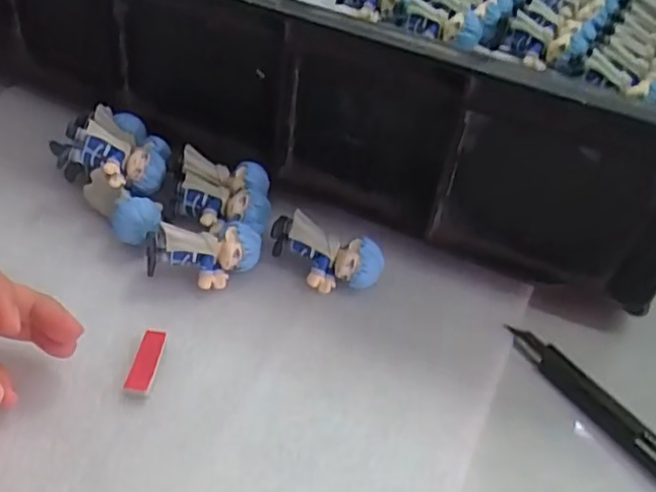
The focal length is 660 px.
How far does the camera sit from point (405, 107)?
364 millimetres

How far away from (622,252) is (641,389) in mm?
70

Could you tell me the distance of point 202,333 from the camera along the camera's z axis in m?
0.337

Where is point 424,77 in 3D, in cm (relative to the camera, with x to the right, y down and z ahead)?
(4.9, -8.7, 34.4)

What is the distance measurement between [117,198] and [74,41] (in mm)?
141

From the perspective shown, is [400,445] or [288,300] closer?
[400,445]

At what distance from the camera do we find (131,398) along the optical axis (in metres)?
0.303

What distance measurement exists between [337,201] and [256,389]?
0.144 meters

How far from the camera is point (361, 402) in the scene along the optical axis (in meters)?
0.317

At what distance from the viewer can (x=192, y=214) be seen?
38.7 cm

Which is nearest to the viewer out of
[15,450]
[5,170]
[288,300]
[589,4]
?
[15,450]

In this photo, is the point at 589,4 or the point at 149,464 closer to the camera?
the point at 149,464

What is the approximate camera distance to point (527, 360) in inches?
13.80

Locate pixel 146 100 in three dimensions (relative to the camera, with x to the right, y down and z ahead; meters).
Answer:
(-0.126, -0.101, 0.446)

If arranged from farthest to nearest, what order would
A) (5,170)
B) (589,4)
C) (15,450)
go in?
(589,4), (5,170), (15,450)

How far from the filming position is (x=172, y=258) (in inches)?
13.87

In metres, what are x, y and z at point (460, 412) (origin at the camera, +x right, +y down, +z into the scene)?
(0.062, 0.079, 0.320)

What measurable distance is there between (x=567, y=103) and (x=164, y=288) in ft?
0.728

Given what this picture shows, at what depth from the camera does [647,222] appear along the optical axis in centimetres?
33.8

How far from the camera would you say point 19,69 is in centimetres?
49.4

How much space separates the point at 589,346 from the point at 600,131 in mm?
122

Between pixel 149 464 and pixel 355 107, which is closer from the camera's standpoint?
pixel 149 464
